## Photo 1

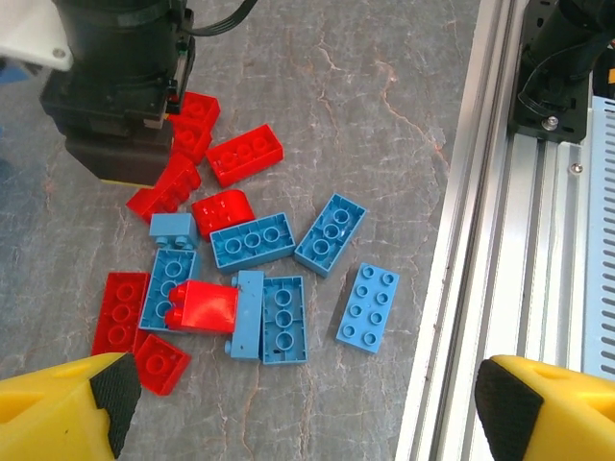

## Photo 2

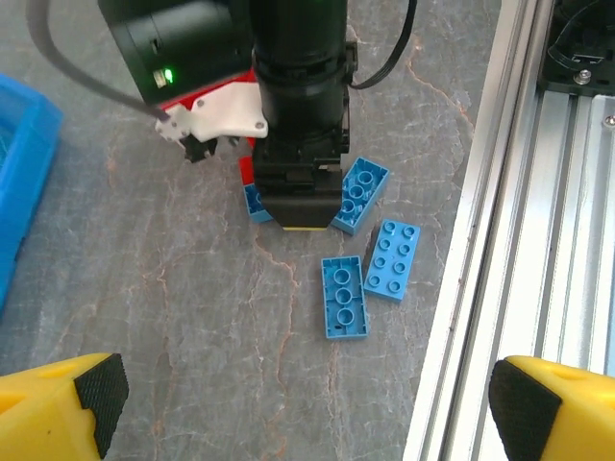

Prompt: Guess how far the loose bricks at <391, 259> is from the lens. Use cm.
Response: 30.6

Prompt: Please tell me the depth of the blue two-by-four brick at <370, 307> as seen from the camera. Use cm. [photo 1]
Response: 28.6

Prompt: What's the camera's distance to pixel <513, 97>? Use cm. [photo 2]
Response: 37.5

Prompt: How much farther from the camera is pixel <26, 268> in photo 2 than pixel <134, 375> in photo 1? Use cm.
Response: 28.2

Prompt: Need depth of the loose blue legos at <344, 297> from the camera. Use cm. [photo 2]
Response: 30.5

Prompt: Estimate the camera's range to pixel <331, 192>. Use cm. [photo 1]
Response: 34.8

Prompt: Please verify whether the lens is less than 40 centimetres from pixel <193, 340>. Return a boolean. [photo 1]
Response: true

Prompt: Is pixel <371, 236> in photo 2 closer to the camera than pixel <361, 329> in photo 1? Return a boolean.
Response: false

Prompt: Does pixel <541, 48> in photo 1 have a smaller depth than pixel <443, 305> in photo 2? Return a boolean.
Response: false

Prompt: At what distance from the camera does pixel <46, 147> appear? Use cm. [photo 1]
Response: 37.3

